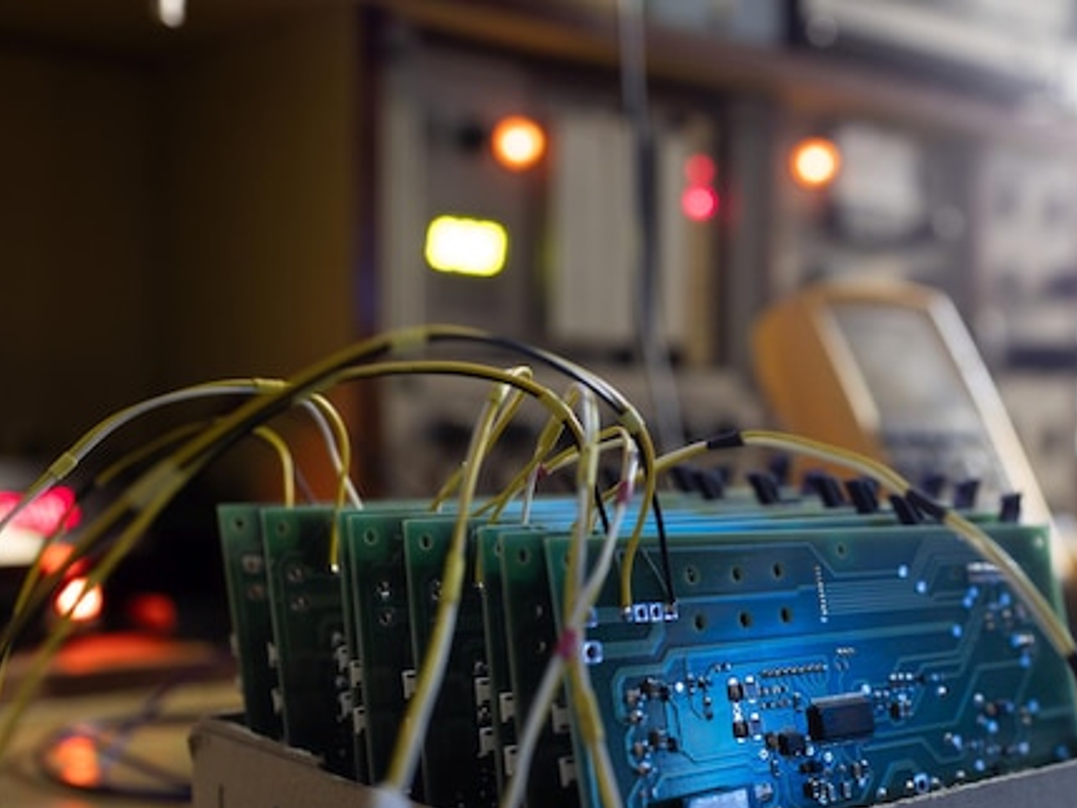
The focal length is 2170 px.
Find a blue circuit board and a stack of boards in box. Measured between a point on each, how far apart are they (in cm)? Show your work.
Blue circuit board: pixel (814, 676), depth ~ 55.6 cm
Stack of boards in box: pixel (671, 668), depth ~ 52.8 cm
Offset in the image plane ~ 3.6 cm
Depth offset = 55.6 - 52.8 = 2.8 cm
Total distance = sqrt(offset in the image plane**2 + depth offset**2) = sqrt(3.6**2 + 2.8**2) = 4.6 cm
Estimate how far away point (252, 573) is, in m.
0.59
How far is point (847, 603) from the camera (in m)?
0.57
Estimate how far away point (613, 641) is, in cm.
51.8
